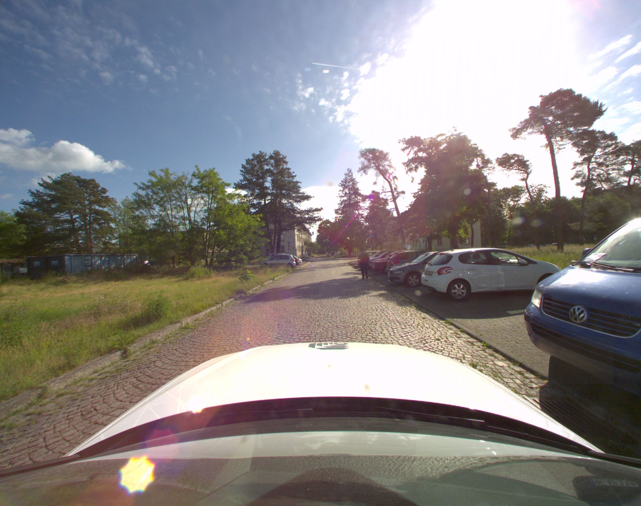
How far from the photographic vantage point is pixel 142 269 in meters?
20.0

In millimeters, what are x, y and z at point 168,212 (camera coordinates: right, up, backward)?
(-15505, 3795, -23780)

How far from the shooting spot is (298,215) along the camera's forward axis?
49.4 meters

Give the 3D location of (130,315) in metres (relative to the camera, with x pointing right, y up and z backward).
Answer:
(-4.68, -1.52, -5.78)

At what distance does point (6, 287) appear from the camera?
11.9 m

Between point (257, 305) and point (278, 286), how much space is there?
4.45 m

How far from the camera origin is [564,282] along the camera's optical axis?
2.76 metres

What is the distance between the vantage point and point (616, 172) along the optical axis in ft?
134

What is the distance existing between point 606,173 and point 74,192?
9877 cm

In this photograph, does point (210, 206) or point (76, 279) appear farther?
point (210, 206)

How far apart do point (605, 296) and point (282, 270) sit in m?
17.5

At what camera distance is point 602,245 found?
3.15 meters

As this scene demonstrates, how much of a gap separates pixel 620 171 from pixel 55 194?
322ft

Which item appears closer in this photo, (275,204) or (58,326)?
(58,326)

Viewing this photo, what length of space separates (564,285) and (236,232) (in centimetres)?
2313

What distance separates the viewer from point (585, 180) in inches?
1738

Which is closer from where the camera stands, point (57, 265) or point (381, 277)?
point (381, 277)

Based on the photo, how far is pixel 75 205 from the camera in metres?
54.2

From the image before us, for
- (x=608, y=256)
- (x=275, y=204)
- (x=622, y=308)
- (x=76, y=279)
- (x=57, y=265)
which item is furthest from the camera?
(x=275, y=204)

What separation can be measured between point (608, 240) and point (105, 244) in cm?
6204

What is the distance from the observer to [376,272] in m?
16.7

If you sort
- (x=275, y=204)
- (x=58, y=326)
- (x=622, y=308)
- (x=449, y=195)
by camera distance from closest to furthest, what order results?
(x=622, y=308) < (x=58, y=326) < (x=449, y=195) < (x=275, y=204)

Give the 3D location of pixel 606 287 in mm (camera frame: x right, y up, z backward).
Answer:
(2722, -342, -2324)
